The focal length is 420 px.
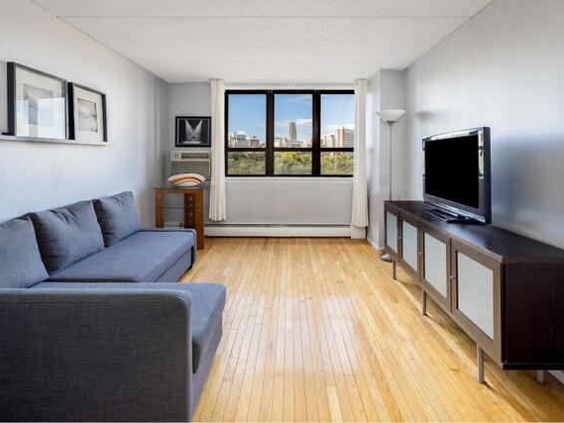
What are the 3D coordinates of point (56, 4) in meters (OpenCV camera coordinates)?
(-1.63, -1.49, 3.06)

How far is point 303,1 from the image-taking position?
301 cm

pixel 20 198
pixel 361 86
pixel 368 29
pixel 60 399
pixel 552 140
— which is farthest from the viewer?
pixel 361 86

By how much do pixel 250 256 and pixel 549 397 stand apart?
140 inches

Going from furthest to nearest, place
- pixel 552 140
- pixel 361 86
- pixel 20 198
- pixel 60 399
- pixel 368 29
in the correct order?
pixel 361 86 > pixel 368 29 > pixel 20 198 > pixel 552 140 > pixel 60 399

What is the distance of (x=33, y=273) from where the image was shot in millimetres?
2441

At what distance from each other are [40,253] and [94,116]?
5.29ft

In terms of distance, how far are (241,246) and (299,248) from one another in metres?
0.80

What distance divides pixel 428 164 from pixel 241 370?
8.00ft

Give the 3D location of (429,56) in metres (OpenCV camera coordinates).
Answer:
(1.50, -1.57, 4.27)

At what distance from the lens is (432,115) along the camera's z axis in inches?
164

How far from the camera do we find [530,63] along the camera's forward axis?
247 centimetres

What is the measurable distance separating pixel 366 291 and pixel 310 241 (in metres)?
2.38

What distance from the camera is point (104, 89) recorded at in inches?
163

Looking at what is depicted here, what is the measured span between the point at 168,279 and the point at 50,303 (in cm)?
182

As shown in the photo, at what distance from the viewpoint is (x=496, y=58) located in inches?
114

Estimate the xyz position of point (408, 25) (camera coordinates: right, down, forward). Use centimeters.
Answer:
(105, -155, 350)

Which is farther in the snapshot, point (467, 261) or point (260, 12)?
point (260, 12)

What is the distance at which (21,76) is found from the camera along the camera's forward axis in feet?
9.26

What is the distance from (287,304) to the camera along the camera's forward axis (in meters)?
3.38

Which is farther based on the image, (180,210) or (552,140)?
(180,210)

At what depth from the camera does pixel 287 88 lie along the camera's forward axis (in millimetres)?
6210

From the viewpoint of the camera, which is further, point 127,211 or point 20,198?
point 127,211
